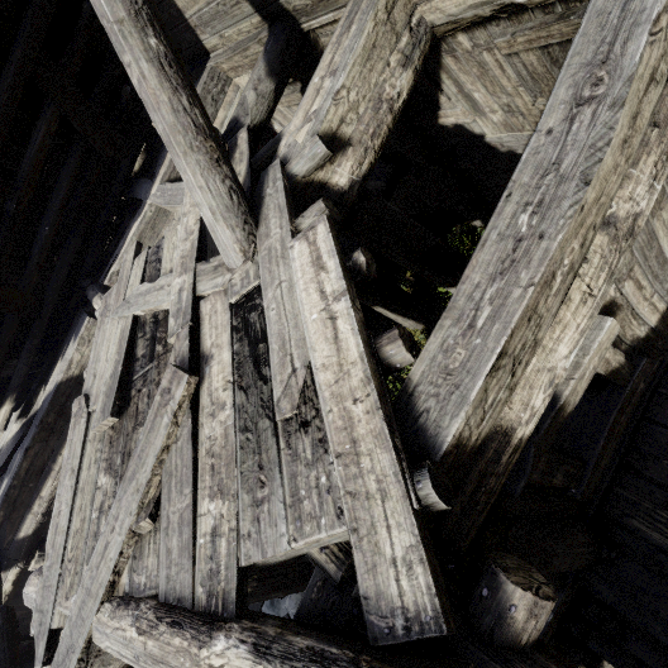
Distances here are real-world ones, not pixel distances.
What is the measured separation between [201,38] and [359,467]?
7207 millimetres

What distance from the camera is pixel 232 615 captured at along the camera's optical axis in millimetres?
2207

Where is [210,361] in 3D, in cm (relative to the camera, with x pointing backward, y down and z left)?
(-330, 22, 102)

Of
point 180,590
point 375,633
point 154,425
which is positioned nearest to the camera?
point 375,633

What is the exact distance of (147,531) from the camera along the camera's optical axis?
3.02 metres

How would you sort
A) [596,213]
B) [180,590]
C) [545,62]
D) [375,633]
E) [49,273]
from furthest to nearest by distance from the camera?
[49,273], [545,62], [180,590], [596,213], [375,633]

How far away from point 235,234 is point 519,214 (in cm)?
225

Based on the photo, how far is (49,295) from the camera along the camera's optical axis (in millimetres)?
6985

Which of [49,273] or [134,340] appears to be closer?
[134,340]

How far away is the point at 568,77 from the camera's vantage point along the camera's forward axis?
227 centimetres

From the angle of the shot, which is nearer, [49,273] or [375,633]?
[375,633]

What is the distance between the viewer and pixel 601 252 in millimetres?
2318

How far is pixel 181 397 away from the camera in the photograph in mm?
3105

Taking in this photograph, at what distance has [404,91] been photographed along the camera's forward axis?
4.14m

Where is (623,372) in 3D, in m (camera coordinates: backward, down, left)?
(-3.29, 0.31, -2.32)

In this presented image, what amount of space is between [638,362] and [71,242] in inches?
320

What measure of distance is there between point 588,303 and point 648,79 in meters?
1.19

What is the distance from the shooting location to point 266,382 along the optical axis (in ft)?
9.19

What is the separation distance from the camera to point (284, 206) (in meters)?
3.45

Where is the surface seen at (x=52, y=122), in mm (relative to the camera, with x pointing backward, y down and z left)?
(-5374, -2862, 3806)

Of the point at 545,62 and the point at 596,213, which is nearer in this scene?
the point at 596,213

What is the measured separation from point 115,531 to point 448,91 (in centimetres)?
612

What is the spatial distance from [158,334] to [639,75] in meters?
4.18
